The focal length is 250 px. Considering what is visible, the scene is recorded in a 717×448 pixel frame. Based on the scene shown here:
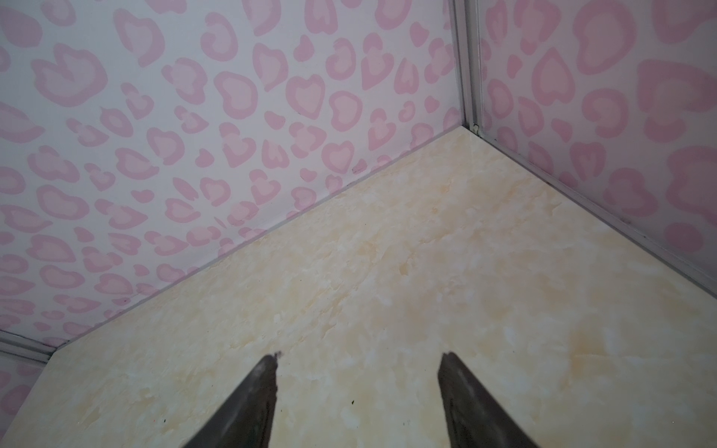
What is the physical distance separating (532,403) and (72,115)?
0.721 metres

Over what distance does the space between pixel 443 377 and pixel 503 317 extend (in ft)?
0.810

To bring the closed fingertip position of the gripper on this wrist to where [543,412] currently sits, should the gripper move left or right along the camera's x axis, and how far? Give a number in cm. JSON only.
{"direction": "right", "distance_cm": 17.2}

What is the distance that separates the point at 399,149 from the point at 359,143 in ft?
0.322

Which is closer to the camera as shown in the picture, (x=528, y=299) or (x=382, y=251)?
(x=528, y=299)

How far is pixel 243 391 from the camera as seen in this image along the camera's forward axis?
0.074 metres

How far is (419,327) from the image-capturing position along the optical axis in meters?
0.317

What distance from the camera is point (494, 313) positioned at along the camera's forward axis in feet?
0.961

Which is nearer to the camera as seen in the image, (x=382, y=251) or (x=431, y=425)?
(x=431, y=425)

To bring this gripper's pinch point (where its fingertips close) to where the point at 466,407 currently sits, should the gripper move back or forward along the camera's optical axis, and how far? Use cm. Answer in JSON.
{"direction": "back", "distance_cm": 2.5}

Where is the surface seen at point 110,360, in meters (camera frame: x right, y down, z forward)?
(-0.510, 0.263, 0.517)

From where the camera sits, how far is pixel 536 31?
13.74 inches

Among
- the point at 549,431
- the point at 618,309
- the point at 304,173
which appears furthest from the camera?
the point at 304,173

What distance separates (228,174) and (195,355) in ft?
1.049

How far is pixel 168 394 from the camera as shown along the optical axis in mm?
407

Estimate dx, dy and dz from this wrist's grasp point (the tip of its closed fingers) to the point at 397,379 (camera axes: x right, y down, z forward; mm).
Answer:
(49, 118, 196)

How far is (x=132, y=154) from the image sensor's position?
454 mm

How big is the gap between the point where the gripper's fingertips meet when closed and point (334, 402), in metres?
0.258

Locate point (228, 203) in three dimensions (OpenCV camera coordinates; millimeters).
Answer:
(-283, -45, 552)

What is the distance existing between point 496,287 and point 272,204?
471mm

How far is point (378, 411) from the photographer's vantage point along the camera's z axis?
27.9cm

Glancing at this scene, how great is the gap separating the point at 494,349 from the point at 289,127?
471 mm

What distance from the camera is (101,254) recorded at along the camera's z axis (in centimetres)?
54.8

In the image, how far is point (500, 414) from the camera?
6.4 cm

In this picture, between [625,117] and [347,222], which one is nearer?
[625,117]

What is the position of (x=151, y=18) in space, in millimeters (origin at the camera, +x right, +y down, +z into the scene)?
(-297, -280, 362)

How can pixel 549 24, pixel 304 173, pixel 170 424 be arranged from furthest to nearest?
pixel 304 173, pixel 170 424, pixel 549 24
